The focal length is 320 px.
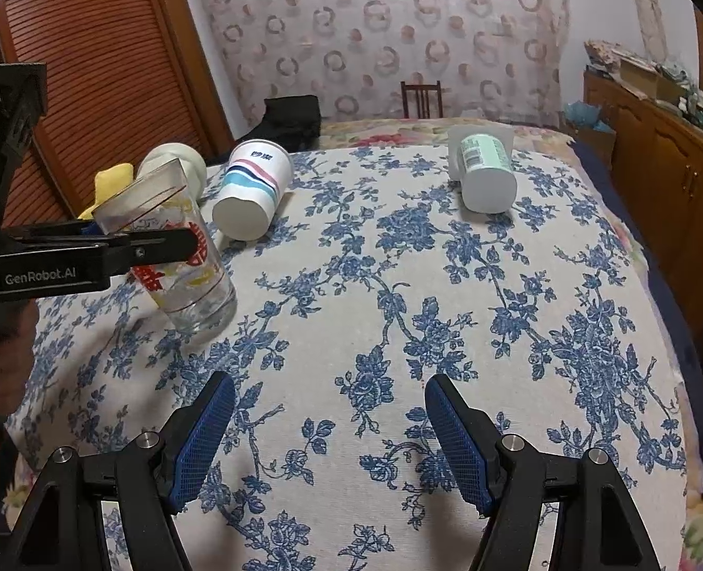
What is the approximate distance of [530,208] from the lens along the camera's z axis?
0.24m

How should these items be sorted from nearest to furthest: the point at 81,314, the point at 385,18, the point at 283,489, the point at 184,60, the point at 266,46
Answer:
the point at 283,489 < the point at 81,314 < the point at 184,60 < the point at 385,18 < the point at 266,46

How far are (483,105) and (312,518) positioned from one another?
2.10m

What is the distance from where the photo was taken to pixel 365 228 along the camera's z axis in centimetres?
25.4

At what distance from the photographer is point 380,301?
19.7 cm

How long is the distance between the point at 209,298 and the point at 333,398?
0.10m

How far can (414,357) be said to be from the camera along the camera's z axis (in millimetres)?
165

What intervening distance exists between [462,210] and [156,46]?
1.33 meters

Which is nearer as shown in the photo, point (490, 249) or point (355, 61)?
point (490, 249)

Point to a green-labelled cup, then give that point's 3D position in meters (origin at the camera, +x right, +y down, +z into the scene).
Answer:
(485, 174), at (0.102, -0.084, 0.218)

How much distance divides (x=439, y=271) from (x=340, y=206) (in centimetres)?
12.1

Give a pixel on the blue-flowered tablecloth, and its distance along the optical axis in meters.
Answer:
(391, 312), 0.191 meters

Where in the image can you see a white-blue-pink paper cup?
(253,189)

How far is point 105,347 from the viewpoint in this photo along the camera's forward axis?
0.21 metres

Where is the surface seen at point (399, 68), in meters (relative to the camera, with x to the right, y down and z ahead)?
(0.307, -1.298, 1.594)

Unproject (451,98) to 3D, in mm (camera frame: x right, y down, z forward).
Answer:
(624, -1136, 1652)

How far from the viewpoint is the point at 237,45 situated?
1.59m

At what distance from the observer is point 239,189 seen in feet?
0.79

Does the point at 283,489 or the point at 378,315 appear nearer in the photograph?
the point at 283,489

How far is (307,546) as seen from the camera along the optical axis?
10.3cm
